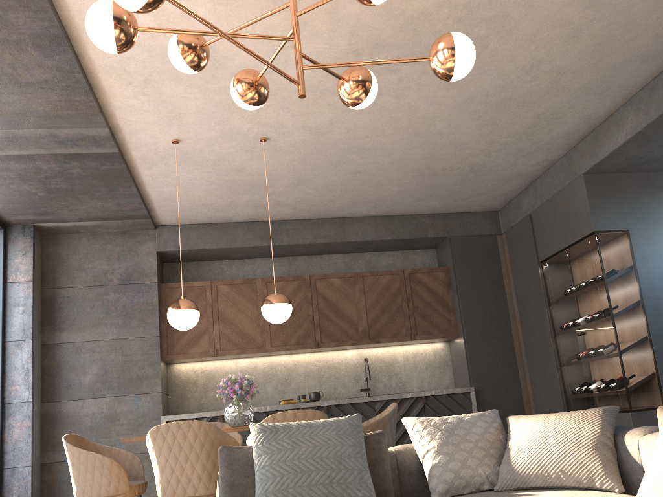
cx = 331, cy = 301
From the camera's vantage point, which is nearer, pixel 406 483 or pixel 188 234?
pixel 406 483

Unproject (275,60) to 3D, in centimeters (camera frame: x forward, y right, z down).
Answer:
(369, -36, -155)

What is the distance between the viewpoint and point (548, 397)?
615 cm

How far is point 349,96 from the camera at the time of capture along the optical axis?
8.57ft

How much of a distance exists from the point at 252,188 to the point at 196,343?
1854mm

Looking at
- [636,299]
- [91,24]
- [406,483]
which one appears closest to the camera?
[91,24]

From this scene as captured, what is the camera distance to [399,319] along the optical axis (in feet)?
22.0

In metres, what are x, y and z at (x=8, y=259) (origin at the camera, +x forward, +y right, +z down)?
(5.76, -3.26, -0.42)

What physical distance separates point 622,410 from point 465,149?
106 inches

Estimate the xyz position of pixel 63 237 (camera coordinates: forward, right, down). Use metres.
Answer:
(6.21, -2.92, -0.69)

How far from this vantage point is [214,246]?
253 inches

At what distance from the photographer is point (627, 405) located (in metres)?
4.92

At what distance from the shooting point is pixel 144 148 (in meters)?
4.65

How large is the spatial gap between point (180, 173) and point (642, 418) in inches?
180

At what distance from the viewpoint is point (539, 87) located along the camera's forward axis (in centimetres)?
433

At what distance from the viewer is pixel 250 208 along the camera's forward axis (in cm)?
615

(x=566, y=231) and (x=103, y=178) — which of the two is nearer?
(x=103, y=178)

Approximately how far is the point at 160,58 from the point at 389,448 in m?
2.72

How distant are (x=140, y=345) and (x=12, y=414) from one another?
4.37 feet

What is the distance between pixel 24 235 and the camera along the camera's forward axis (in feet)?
19.1

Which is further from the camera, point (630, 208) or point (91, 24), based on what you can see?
point (630, 208)

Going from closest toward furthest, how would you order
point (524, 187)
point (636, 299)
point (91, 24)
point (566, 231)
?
point (91, 24), point (636, 299), point (566, 231), point (524, 187)

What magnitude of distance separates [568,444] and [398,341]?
421 centimetres
